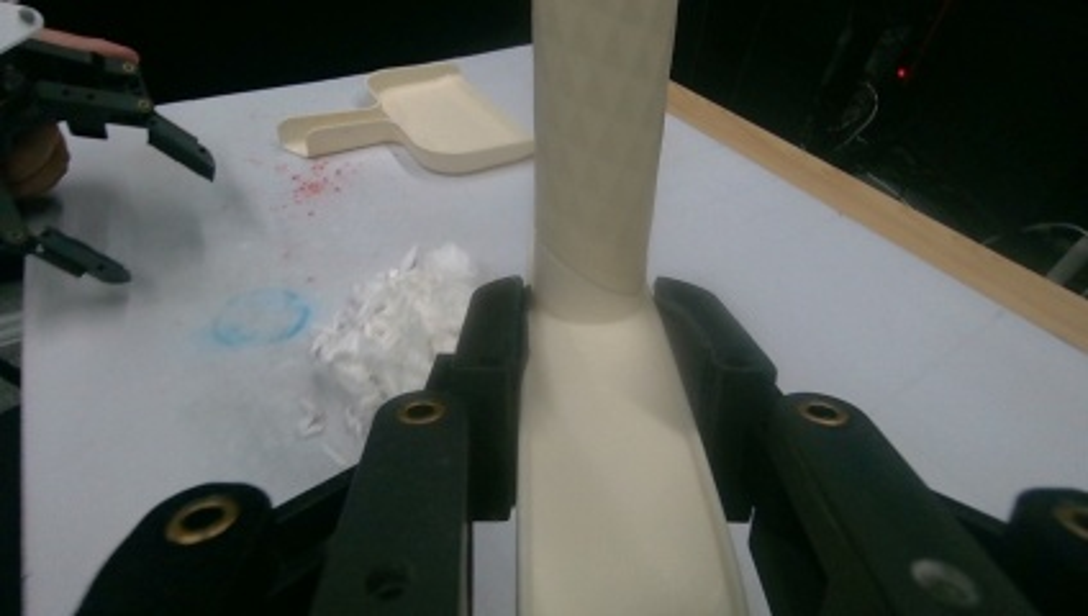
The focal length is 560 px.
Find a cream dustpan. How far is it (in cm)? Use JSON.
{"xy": [432, 116], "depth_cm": 48.2}
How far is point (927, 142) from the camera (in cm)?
165.7
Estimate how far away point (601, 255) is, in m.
0.09
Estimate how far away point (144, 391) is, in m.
0.26
